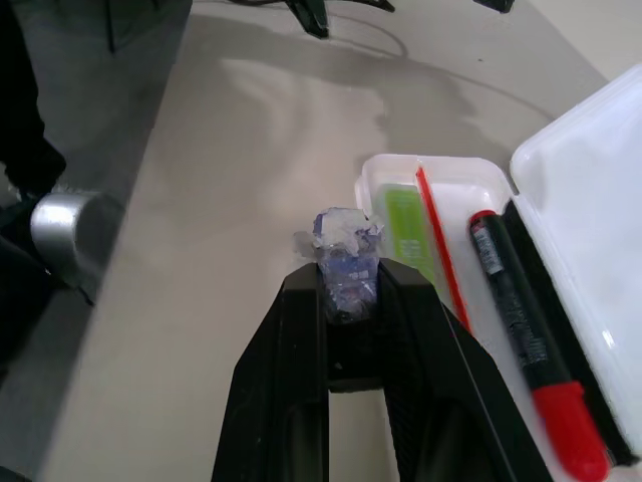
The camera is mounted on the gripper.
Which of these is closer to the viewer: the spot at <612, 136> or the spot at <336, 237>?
The spot at <336, 237>
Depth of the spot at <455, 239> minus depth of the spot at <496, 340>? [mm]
35 millimeters
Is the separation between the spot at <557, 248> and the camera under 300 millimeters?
Yes
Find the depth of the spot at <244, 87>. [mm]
287 millimeters
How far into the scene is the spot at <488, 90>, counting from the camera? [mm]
312 millimeters
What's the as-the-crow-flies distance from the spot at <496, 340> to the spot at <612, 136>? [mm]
117 millimeters
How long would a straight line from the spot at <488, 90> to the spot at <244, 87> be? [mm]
191 millimeters
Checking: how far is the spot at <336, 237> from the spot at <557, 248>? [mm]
154 millimeters
